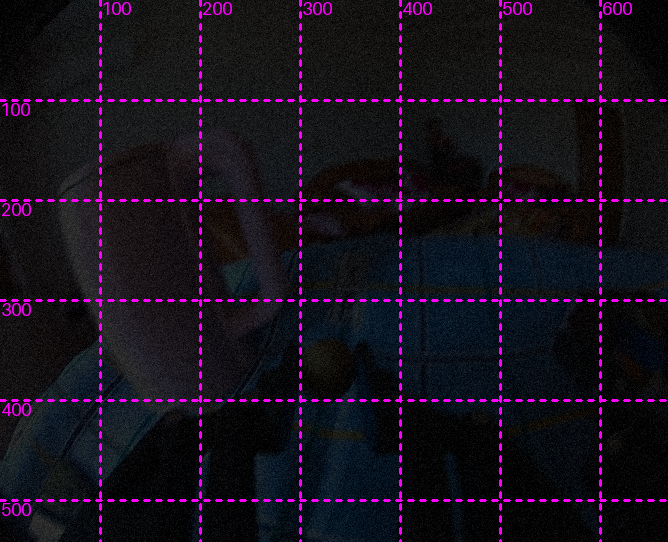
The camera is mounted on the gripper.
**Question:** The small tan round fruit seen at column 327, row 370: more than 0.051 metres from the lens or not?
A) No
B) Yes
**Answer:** B) Yes

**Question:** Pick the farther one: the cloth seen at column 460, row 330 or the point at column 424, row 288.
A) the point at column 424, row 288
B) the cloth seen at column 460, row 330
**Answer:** A) the point at column 424, row 288

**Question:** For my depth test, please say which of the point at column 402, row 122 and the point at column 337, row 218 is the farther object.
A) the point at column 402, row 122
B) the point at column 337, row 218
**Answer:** A) the point at column 402, row 122

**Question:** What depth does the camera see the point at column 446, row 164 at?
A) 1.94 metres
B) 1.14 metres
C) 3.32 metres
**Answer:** C) 3.32 metres

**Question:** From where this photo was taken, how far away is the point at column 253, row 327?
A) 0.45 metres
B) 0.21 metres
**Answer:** B) 0.21 metres

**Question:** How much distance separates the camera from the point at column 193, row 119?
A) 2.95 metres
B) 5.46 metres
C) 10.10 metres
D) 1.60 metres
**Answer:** D) 1.60 metres

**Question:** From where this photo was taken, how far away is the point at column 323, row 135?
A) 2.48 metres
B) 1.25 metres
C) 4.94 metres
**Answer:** A) 2.48 metres

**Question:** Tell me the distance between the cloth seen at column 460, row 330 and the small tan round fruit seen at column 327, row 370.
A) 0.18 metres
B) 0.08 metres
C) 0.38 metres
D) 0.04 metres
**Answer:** A) 0.18 metres

